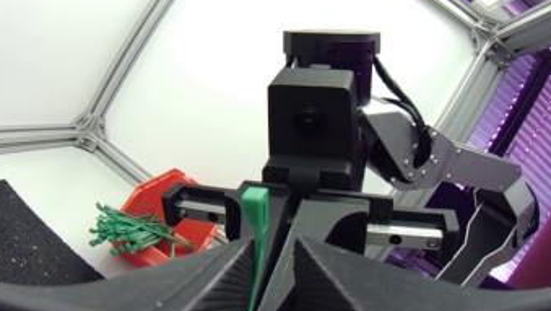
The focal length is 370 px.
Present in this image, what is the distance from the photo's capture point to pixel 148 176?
2.753 feet

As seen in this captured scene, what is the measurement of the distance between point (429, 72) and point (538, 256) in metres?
1.935

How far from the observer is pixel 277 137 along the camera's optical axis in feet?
0.645

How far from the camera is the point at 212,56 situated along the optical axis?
822 millimetres

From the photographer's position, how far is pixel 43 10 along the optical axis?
513 millimetres

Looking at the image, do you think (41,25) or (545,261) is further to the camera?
(545,261)

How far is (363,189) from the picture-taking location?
82.2cm

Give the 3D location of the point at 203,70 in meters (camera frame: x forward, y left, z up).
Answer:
(0.828, 0.166, 0.195)

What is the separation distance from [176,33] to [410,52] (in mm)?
549

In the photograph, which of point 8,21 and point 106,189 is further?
point 106,189

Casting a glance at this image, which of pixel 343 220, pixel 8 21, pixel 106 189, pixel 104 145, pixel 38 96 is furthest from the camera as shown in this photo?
pixel 104 145

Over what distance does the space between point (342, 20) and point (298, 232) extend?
2.390 ft

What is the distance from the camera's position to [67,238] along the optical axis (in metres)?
0.503

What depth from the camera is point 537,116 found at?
2301 millimetres

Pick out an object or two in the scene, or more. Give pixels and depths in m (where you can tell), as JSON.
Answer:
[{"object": "bench", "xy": [47, 173], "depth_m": 0.619}, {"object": "green cable tie", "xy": [259, 223]}]

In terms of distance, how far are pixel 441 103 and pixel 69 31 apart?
81.0cm

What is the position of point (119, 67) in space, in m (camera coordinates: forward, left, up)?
(0.815, 0.376, 0.209)

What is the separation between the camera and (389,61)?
2.569 feet
